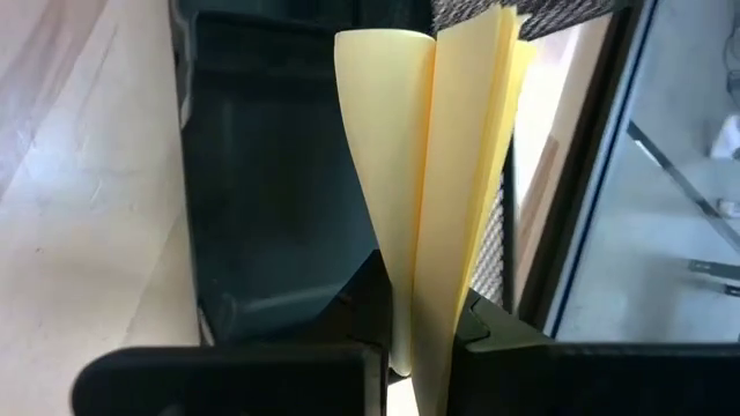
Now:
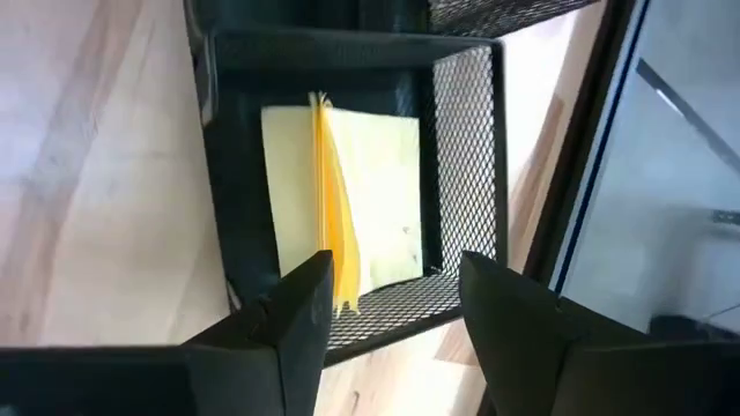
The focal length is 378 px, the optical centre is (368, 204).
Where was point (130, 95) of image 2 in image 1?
[81, 102]
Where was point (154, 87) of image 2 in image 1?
[112, 95]
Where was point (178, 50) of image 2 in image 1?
[145, 56]
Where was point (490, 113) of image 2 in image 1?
hidden
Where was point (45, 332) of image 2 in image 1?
out of view
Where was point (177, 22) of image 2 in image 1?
[146, 26]
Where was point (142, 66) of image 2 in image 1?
[100, 71]
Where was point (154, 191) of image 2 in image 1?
[100, 213]
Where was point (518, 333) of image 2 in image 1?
on the gripper
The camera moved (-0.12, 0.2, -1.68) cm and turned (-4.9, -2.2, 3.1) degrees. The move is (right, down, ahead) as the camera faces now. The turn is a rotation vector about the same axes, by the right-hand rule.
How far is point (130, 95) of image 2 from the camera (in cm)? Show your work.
Match in image 1: (81, 102)
Lens distortion: small
Corrected for the turn = (81, 102) rotated by (4.9, 2.2, -3.1) degrees = (91, 85)
Disparity in x = 91 - 130 = -39 px
Pixels from centre = 91 - 368 = -277 px
Depth = (focal length * move right - pixels from centre * move ahead) / disparity = (378 * (-0.12) - (-277) * (-1.68)) / (-39) = (-45.36 - 465.36) / (-39) = -510.72 / (-39) = 13.1 cm
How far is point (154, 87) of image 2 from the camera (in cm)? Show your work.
Match in image 1: (112, 95)
Lens distortion: small
Corrected for the turn = (112, 95) rotated by (4.9, 2.2, -3.1) degrees = (120, 76)
Disparity in x = 120 - 154 = -34 px
Pixels from centre = 120 - 368 = -248 px
Depth = (focal length * move right - pixels from centre * move ahead) / disparity = (378 * (-0.12) - (-248) * (-1.68)) / (-34) = (-45.36 - 416.64) / (-34) = -462 / (-34) = 13.6 cm
